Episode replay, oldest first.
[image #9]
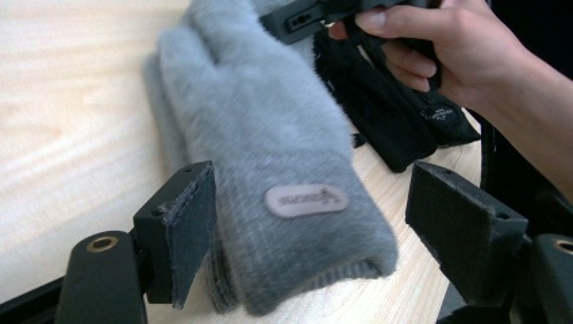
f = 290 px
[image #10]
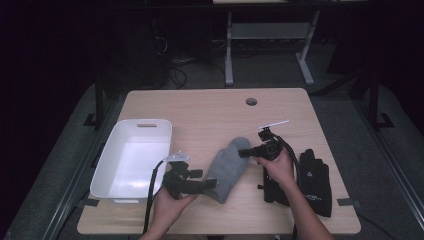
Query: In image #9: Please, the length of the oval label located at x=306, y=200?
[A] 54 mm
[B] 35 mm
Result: [B]
